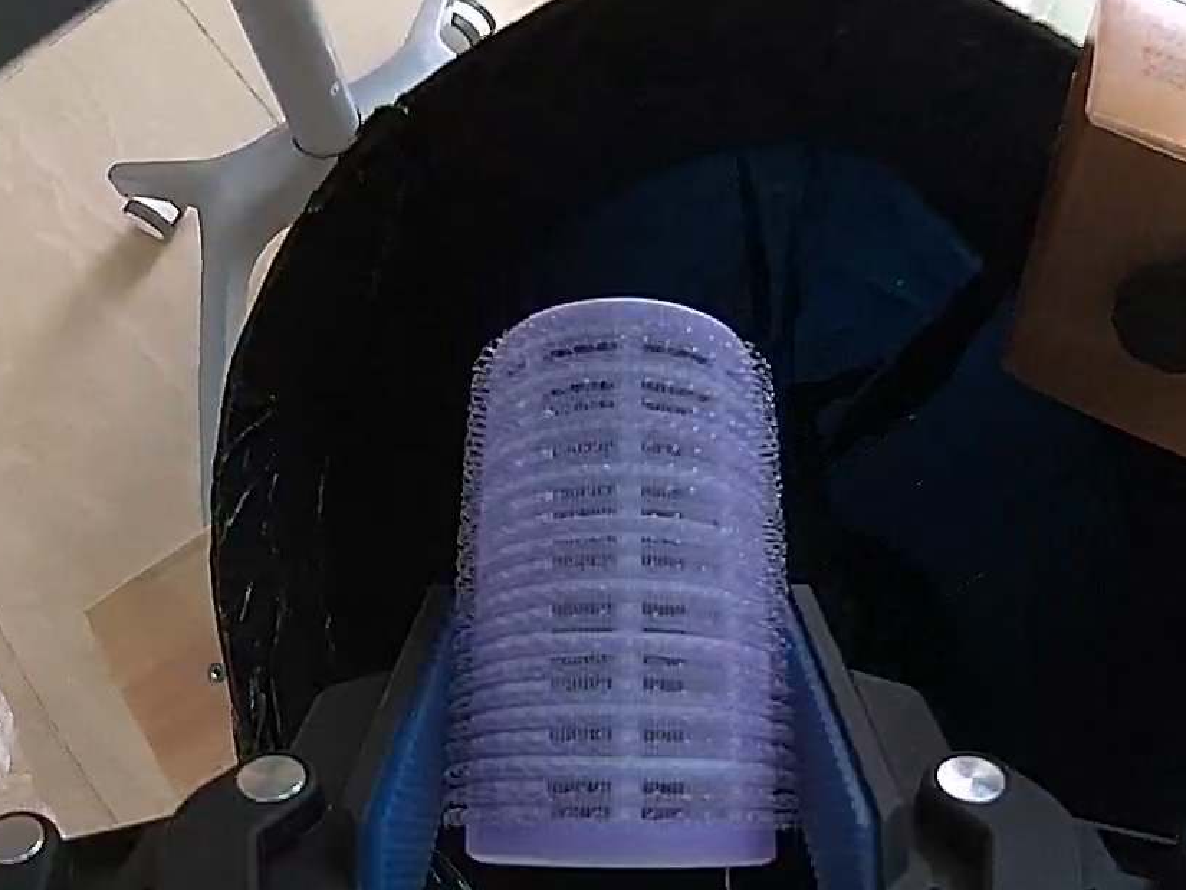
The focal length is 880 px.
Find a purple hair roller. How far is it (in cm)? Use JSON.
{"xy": [626, 557], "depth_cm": 9.6}
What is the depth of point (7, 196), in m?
0.866
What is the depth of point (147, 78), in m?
0.918
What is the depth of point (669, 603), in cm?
9.5
